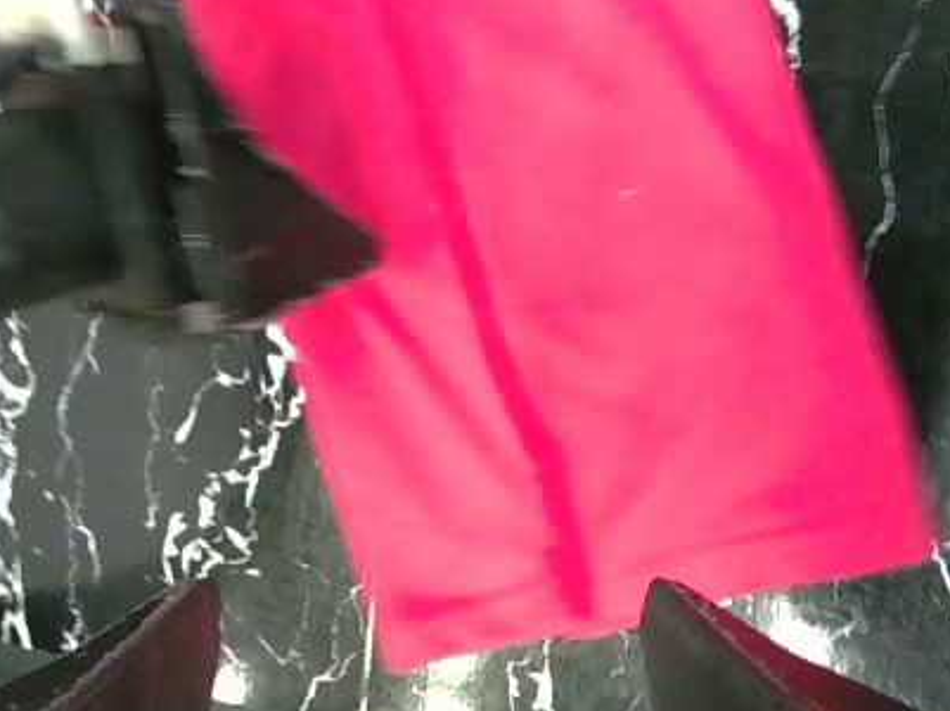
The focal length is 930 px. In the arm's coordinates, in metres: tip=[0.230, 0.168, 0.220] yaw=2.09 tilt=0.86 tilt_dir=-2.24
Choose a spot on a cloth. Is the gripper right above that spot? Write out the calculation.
Cloth: pixel (605, 375)
Spot straight below the gripper: (660, 485)
Gap right in the picture ~ -0.020 m
Gap up in the picture ~ 0.040 m
Picture right, in the arm's axes = (cos(yaw), sin(yaw)) = (cos(2.09), sin(2.09)) = (-0.496, 0.868)
Picture up, in the arm's axes = (-sin(yaw), cos(yaw)) = (-0.868, -0.496)
Move = gap right * picture right + gap up * picture up = -0.020 * (-0.496, 0.868) + 0.040 * (-0.868, -0.496) = (-0.025, -0.037) m
Goal = tip + move = (0.230, 0.168) + (-0.025, -0.037) = (0.205, 0.131) m
Length of the move = sqrt((-0.025)**2 + (-0.037)**2) = 0.045 m
Lined up (within 0.02 m)? 0.045 >= 0.02, so no
